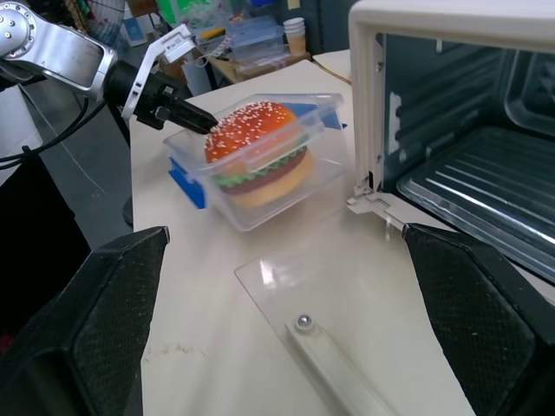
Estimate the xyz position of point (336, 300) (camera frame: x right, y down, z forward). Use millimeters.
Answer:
(50, 73, 266)

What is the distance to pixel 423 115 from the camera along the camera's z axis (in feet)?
0.976

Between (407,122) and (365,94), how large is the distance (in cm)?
5.2

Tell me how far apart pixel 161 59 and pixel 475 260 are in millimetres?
408

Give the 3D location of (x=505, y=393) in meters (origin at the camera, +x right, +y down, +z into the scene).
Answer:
(0.042, 0.034, 0.061)

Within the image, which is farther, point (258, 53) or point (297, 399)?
point (258, 53)

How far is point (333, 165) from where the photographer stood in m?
0.327

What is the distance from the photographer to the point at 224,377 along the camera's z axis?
23.8 centimetres

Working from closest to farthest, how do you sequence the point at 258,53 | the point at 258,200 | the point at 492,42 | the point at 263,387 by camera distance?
1. the point at 492,42
2. the point at 263,387
3. the point at 258,200
4. the point at 258,53

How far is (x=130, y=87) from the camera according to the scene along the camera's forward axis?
1.175 feet

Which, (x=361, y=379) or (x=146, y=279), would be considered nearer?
(x=146, y=279)

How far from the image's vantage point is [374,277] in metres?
0.275

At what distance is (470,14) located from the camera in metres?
0.168

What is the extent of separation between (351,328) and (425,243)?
6.79 inches

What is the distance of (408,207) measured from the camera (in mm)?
288

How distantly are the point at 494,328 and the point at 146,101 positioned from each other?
14.76 inches

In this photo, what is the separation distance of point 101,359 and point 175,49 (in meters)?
0.358

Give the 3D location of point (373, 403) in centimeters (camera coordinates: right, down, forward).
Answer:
(6.0, 11.7, 20.0)

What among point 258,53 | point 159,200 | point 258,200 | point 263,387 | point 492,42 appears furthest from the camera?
point 258,53

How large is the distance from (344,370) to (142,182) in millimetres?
374

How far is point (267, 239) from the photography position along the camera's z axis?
0.336 m

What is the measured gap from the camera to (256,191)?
0.919 ft

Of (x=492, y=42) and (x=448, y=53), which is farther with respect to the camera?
(x=448, y=53)
